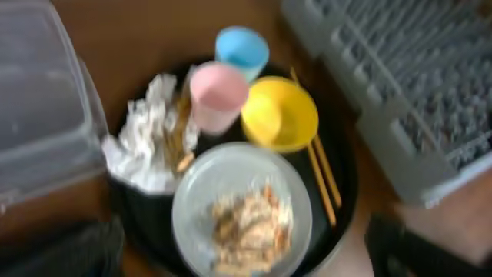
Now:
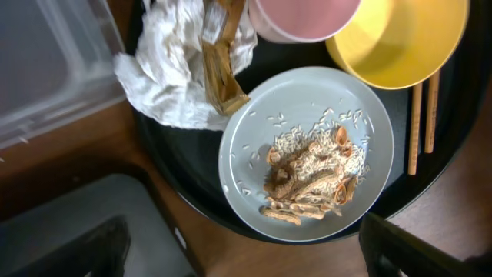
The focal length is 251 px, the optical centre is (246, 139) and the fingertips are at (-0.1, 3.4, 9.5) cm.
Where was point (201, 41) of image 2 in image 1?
[163, 128]
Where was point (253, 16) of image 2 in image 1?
[196, 118]
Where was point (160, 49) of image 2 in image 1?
[136, 130]
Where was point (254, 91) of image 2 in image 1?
[199, 161]
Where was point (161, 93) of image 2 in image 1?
[132, 161]
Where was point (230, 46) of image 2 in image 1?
[182, 134]
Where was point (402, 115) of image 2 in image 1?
[310, 180]
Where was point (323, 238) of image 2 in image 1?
out of view
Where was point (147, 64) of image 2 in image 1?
[126, 140]
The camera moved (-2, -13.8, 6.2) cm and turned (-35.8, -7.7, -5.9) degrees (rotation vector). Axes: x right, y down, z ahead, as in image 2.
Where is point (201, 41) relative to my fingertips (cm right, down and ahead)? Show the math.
Same point in image 1: (163, 128)
Lens distortion: small
Without the rotation = (163, 128) rotated by (35.8, 7.7, 5.9) degrees = (194, -65)
Shift in y = -65 − 41 = -106 px
Pixels from centre = -65 − 139 = -204 px
Depth = (focal length × move down − pixels from centre × move ahead) ÷ shift = (251 × (-13.8) − (-204) × 6.2) ÷ (-106) = (-3463.8 − (-1264.8)) ÷ (-106) = -2199 ÷ (-106) = 20.7 cm
Right of the camera = (x − centre x) × depth ÷ focal length = (201 − 246) × 20.7 ÷ 251 = -3.7 cm
Down from the camera = (y − centre y) × depth ÷ focal length = (41 − 139) × 20.7 ÷ 251 = -8.1 cm
From the fingertips = (right, down, depth) − fingertips = (-3.7, -8.1, 20.7) − (-0.1, 3.4, 9.5) = (-3.6, -11.5, 11.2) cm
Would closing now pinch that exact spot? no
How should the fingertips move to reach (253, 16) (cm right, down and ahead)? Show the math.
Same point in image 1: (196, 118)
Lens distortion: small
Without the rotation = (196, 118) rotated by (35.8, 7.7, 5.9) degrees = (234, -79)
Shift in y = -79 − 16 = -95 px
Pixels from centre = -79 − 139 = -218 px
Depth = (focal length × move down − pixels from centre × move ahead) ÷ shift = (251 × (-13.8) − (-218) × 6.2) ÷ (-95) = (-3463.8 − (-1351.6)) ÷ (-95) = -2112.2 ÷ (-95) = 22.2 cm
Right of the camera = (x − centre x) × depth ÷ focal length = (253 − 246) × 22.2 ÷ 251 = 0.6 cm
Down from the camera = (y − centre y) × depth ÷ focal length = (16 − 139) × 22.2 ÷ 251 = -10.9 cm
From the fingertips = (right, down, depth) − fingertips = (0.6, -10.9, 22.2) − (-0.1, 3.4, 9.5) = (0.7, -14.3, 12.7) cm
Would closing now pinch that exact spot? no
